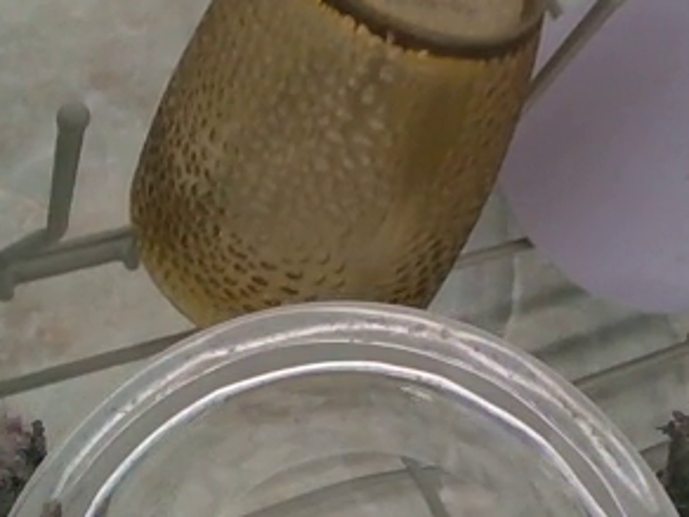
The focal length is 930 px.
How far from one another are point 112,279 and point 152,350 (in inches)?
0.93

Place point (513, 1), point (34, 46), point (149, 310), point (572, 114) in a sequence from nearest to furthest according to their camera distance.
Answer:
point (513, 1), point (572, 114), point (149, 310), point (34, 46)

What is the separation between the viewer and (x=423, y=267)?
0.592 feet

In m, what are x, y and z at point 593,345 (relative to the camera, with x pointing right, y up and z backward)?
(0.074, -0.025, -0.278)

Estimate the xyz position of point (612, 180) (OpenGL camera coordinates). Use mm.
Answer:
(59, 17, -203)

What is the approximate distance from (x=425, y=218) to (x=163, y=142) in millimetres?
53

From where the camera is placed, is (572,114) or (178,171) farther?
(572,114)

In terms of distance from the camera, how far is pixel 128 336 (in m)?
0.247

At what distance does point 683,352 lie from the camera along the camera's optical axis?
26.2 centimetres

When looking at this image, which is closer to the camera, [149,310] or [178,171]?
[178,171]

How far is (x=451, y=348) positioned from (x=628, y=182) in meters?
0.114

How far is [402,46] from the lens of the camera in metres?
0.144

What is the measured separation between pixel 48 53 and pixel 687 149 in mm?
186

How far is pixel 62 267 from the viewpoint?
232 millimetres

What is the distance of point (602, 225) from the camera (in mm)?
215

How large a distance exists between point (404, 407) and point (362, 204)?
6.2 centimetres

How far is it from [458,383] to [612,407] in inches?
7.24

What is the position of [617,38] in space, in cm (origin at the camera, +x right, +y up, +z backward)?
(5.7, 4.6, -19.0)

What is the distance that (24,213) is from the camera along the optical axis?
0.252 metres

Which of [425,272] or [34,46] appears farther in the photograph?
[34,46]

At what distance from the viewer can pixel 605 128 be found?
198 mm

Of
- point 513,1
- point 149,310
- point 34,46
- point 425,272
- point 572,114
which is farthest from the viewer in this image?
point 34,46

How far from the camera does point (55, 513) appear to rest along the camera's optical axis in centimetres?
9.0
